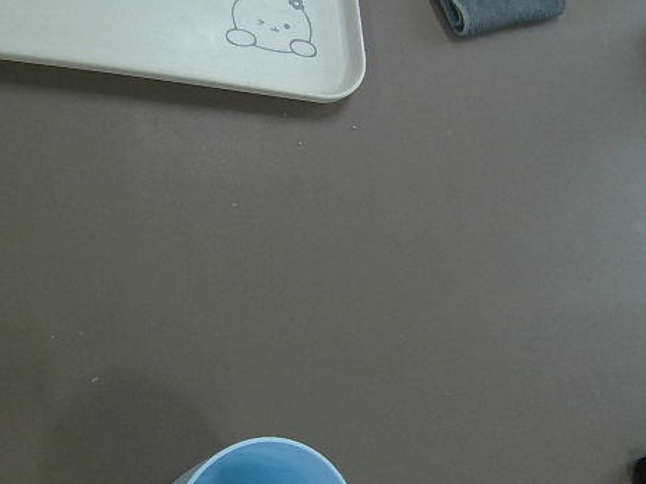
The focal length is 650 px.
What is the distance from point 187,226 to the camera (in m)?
0.35

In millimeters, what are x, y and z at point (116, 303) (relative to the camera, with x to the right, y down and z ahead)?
(-102, 30, 319)

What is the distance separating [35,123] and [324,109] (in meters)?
0.17

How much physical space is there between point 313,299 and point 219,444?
0.09 metres

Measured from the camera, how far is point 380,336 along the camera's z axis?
1.231 ft

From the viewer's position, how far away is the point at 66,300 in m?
0.31

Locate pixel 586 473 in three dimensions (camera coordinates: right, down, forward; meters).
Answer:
(0.165, 0.145, 0.406)

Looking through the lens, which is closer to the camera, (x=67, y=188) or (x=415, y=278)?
(x=67, y=188)

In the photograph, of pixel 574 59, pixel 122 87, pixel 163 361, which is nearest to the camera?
pixel 163 361

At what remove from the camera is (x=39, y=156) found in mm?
325

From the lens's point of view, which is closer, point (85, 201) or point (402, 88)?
point (85, 201)

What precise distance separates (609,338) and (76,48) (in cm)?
38.5

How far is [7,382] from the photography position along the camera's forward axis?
0.949ft

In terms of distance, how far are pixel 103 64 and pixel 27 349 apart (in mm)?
152

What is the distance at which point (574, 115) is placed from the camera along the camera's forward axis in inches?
19.87

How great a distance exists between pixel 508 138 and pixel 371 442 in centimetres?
24.1

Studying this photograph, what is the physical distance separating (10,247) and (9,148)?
5.1 cm

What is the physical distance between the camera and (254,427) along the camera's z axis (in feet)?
1.08

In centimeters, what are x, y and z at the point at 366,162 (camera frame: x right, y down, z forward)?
(2.7, -5.0, 40.8)

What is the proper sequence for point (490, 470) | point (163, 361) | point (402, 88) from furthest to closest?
point (402, 88)
point (490, 470)
point (163, 361)

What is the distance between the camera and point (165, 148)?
0.35 metres

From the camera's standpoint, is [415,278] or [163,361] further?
[415,278]

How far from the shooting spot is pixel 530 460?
39.2 cm
